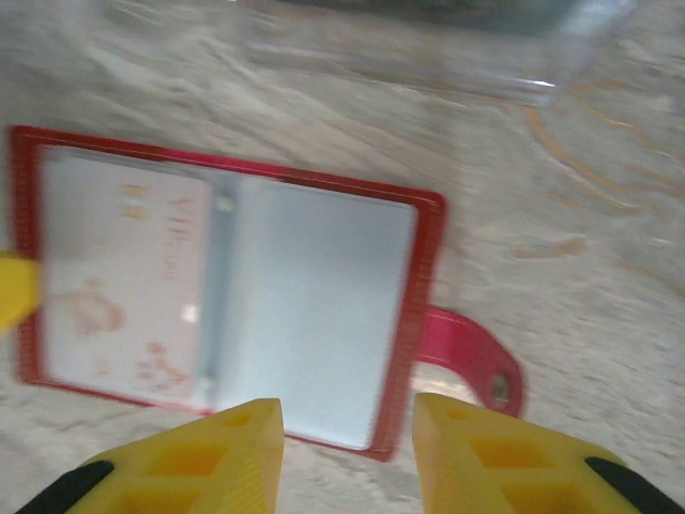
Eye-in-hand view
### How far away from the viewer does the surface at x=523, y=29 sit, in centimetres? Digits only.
13.1

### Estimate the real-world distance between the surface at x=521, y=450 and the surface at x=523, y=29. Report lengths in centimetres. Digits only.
12.4

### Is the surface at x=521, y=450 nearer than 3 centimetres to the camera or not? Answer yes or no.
no

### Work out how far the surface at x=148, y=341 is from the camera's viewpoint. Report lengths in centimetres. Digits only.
15.8

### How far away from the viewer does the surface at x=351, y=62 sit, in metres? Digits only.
0.139

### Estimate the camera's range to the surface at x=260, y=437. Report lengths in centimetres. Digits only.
7.4

